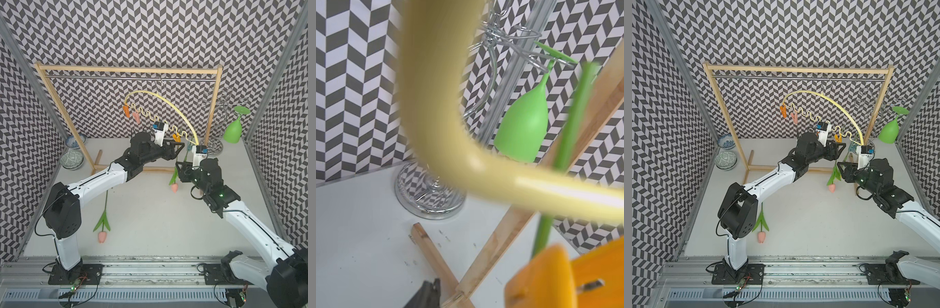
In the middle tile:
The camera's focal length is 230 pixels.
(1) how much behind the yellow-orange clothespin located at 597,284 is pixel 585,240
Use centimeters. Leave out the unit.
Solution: 50.3
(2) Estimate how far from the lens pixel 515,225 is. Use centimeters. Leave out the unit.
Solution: 23.8
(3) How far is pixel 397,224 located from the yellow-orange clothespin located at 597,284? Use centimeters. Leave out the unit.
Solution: 40.4
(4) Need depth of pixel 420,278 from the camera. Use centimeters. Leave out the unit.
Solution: 37.2
